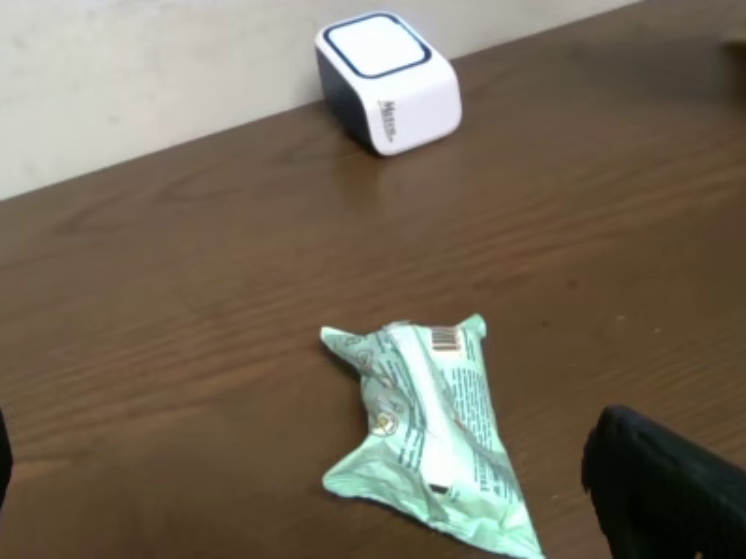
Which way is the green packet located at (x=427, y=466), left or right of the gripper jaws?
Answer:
Right.
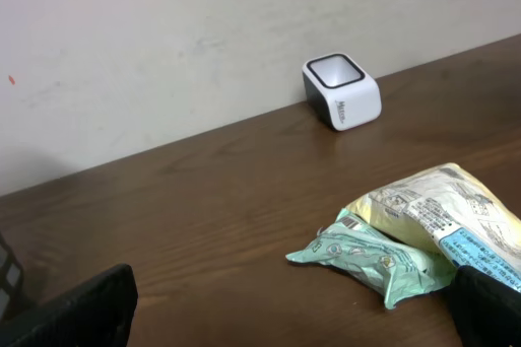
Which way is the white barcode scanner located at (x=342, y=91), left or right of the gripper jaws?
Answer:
Right.
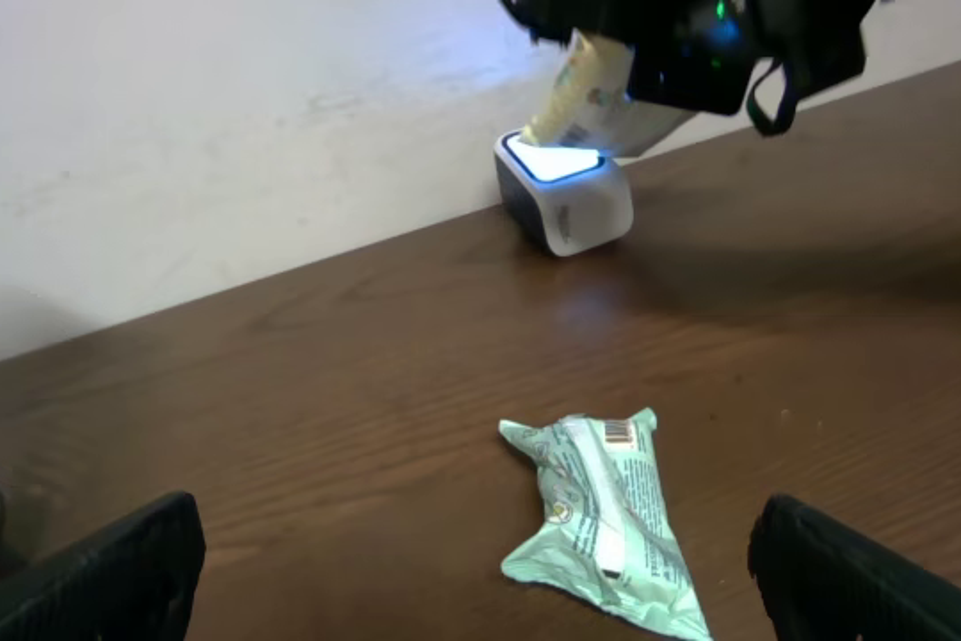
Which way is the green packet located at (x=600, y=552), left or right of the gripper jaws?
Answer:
Right.
